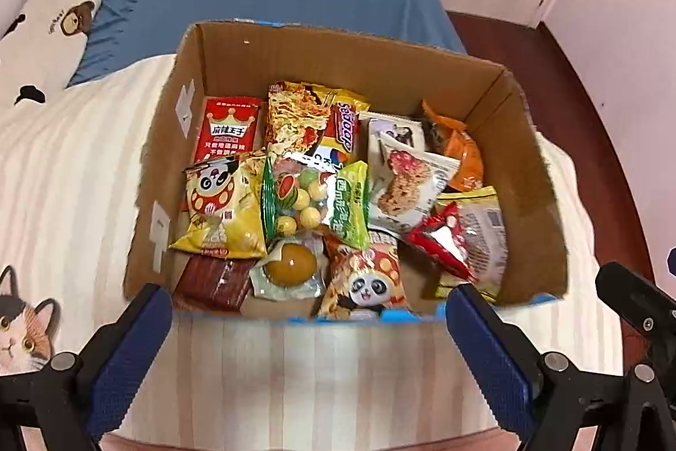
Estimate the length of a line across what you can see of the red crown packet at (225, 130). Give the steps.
True span: about 5.5 cm
Endpoints: (200, 125), (255, 136)
Apparent span = sqrt((255 - 200)^2 + (136 - 125)^2) = 56 px
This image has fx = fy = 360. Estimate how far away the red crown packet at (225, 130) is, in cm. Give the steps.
Distance = focal length * true span / apparent span = 360 * 5.5 / 56 = 35.4 cm
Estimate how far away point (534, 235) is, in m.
0.265
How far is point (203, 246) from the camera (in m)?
0.264
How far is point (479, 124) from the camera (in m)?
0.359
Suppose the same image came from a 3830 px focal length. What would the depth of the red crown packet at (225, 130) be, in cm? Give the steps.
Distance = focal length * true span / apparent span = 3830 * 5.5 / 56 = 376.2 cm
